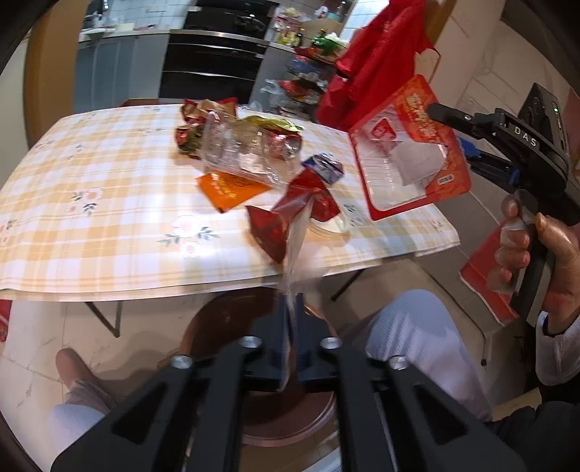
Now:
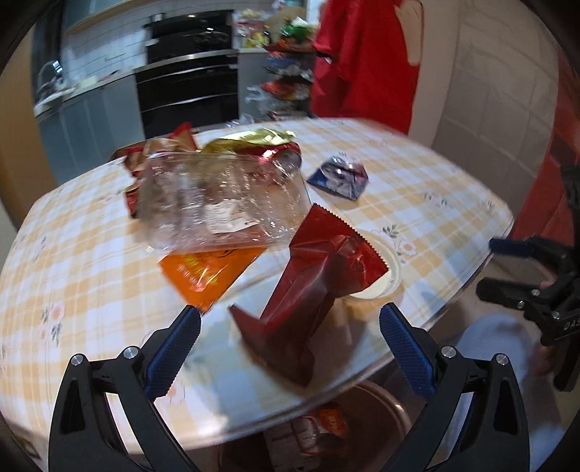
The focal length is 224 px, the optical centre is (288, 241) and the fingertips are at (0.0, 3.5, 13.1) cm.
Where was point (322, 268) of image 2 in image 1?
[305, 194]
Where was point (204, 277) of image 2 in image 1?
[227, 193]
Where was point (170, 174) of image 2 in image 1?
[222, 127]
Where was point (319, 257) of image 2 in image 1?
[304, 191]
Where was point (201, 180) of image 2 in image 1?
[238, 137]
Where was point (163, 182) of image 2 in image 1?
[216, 130]
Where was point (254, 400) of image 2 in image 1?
[247, 265]
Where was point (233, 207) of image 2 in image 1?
[255, 159]
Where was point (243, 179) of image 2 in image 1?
[264, 145]
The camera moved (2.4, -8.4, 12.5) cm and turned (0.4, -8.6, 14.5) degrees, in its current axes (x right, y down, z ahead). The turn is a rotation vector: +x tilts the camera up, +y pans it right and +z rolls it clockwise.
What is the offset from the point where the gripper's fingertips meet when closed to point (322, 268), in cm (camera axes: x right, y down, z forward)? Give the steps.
Same point in image 1: (305, 194)
Lens distortion: small
Without the rotation = (305, 194) rotated by (-0.4, 8.6, -14.5) degrees = (327, 188)
Disparity in y = 188 - 268 = -80 px
Pixels from centre = 188 - 241 = -53 px
Depth = (focal length · move down - pixels from centre · move ahead) / disparity = (224 · (-8.4) - (-53) · 12.5) / (-80) = (-1881.6 - (-662.5)) / (-80) = -1219.1 / (-80) = 15.2 cm
Right of the camera = (x - centre x) · depth / focal length = (322 - 288) · 15.2 / 224 = 2.3 cm
Down from the camera = (y - centre y) · depth / focal length = (268 - 241) · 15.2 / 224 = 1.8 cm
Offset = (right, down, depth) - fingertips = (2.3, 1.8, 15.2) - (0.0, 3.5, 13.1) = (2.3, -1.7, 2.1) cm
If I closed now, would that point be between the fingertips? no
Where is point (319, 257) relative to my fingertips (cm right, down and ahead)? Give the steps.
Same point in image 1: (304, 191)
Lens distortion: small
Without the rotation = (304, 191) rotated by (-0.4, 8.6, -14.5) degrees = (325, 185)
Disparity in y = 185 - 257 = -72 px
Pixels from centre = 185 - 241 = -56 px
Depth = (focal length · move down - pixels from centre · move ahead) / disparity = (224 · (-8.4) - (-56) · 12.5) / (-72) = (-1881.6 - (-700)) / (-72) = -1181.6 / (-72) = 16.4 cm
Right of the camera = (x - centre x) · depth / focal length = (319 - 288) · 16.4 / 224 = 2.3 cm
Down from the camera = (y - centre y) · depth / focal length = (257 - 241) · 16.4 / 224 = 1.2 cm
Offset = (right, down, depth) - fingertips = (2.3, 1.2, 16.4) - (0.0, 3.5, 13.1) = (2.3, -2.3, 3.3) cm
If I closed now, would that point be between the fingertips? no
